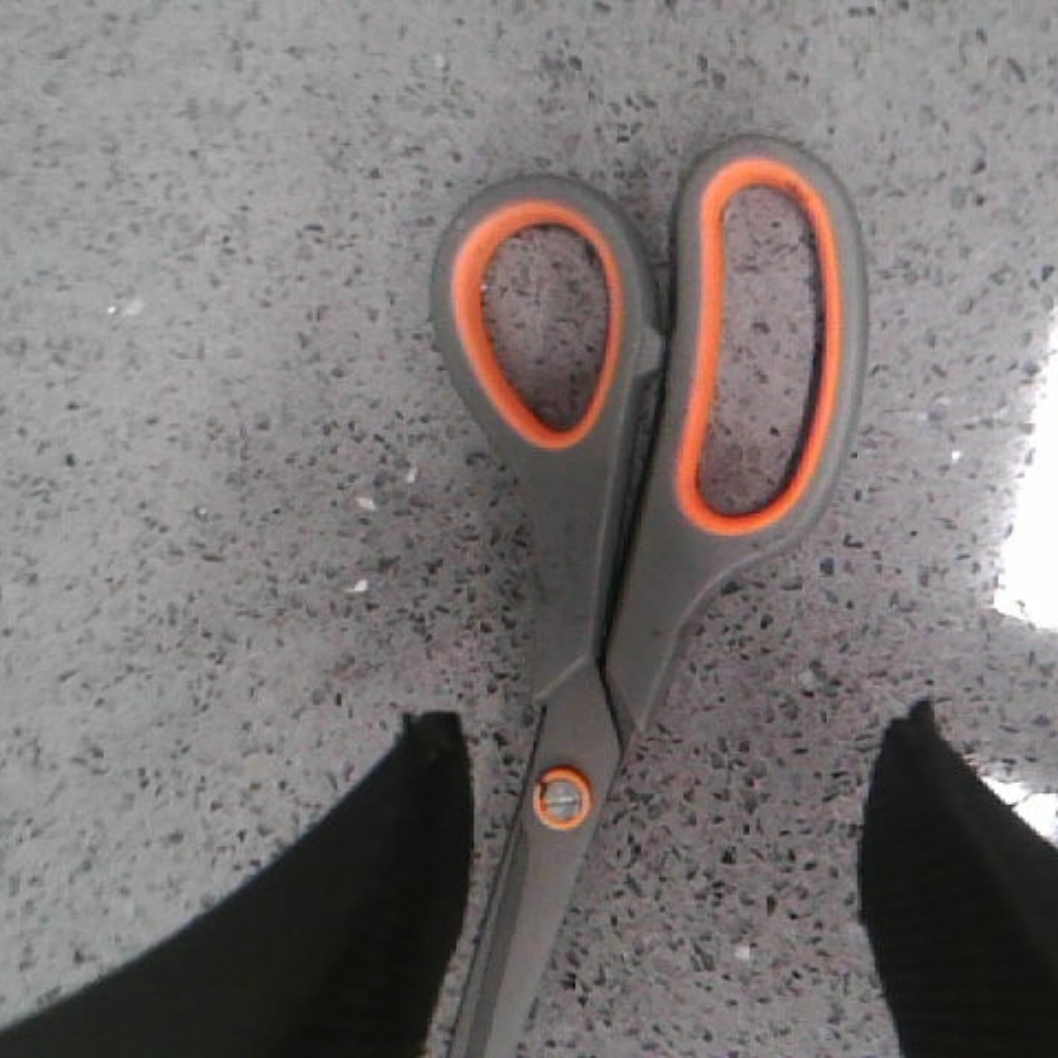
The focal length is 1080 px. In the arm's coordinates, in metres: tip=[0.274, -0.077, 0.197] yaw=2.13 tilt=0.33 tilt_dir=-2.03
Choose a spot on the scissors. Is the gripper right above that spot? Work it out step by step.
Scissors: at (631, 556)
Going straight down, the gripper lands at: (743, 633)
Error right in the picture ≈ -0.019 m
Error up in the picture ≈ 0.014 m
Picture right, in the arm's axes = (cos(yaw), sin(yaw)) = (cos(2.13), sin(2.13)) = (-0.531, 0.848)
Picture up, in the arm's axes = (-sin(yaw), cos(yaw)) = (-0.848, -0.531)
Move = error right * picture right + error up * picture up = -0.019 * (-0.531, 0.848) + 0.014 * (-0.848, -0.531) = (-0.002, -0.024) m
Target = tip + move = (0.274, -0.077) + (-0.002, -0.024) = (0.272, -0.101) m
Distance to move = sqrt((-0.002)^2 + (-0.024)^2) = 0.024 m
Lined up (within 0.02 m)? 0.024 >= 0.02, so no
